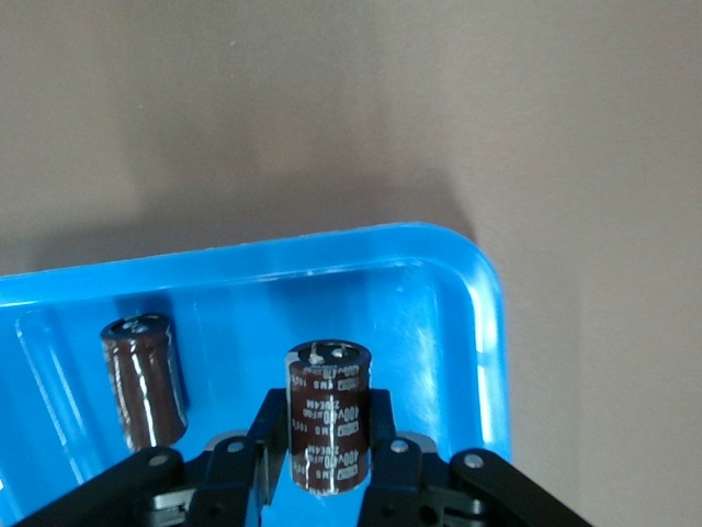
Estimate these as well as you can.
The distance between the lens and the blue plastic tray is 7.9in.
